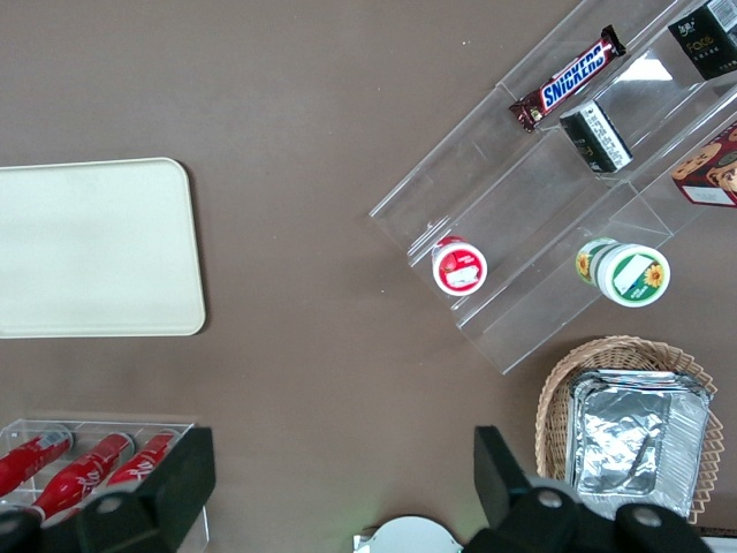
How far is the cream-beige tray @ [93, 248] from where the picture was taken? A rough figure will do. 26 inches.
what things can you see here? there's a pale tray, a clear plastic rack with a snickers bar, small boxes and white-lidded tubs, a wicker basket with a foil-covered package, a clear bin of red bottles, and black gripper parts.
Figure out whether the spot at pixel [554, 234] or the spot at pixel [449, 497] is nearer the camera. The spot at pixel [554, 234].
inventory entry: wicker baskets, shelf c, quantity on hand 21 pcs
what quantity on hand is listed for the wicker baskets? 21 pcs
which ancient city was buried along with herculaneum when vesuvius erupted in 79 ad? pompeii was buried in that eruption.
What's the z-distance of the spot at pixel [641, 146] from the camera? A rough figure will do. 21 inches.
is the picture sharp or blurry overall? it's mostly sharp, with clear, even lighting and a bit of glare on the shiny surfaces.
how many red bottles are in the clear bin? three
